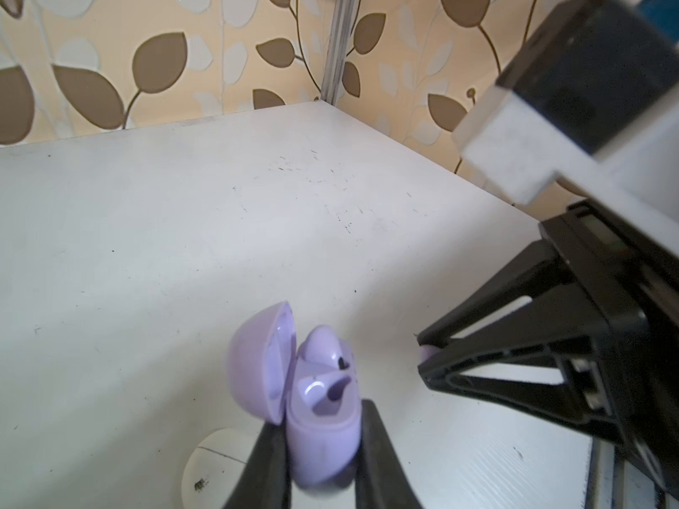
### I'd like the distance from the camera to the white desk @ (138, 264). Say it as you would aloud.
twenty-nine centimetres

### What's the length of the vector from the white desk @ (138, 264) to the lilac charging case @ (327, 454)? Say it as you would aloud.
thirty centimetres

### Next, the distance between the white round case @ (212, 462) and the spot at (635, 277). Say it as you would aloud.
twenty-three centimetres

### Is the distance from the camera to the lilac charging case @ (327, 454) greater than the distance to the white round case @ (212, 462)? Reply YES or NO.
NO

### Give me the range from the camera to the spot at (230, 248). Say it as you would aloud.
thirty-three centimetres

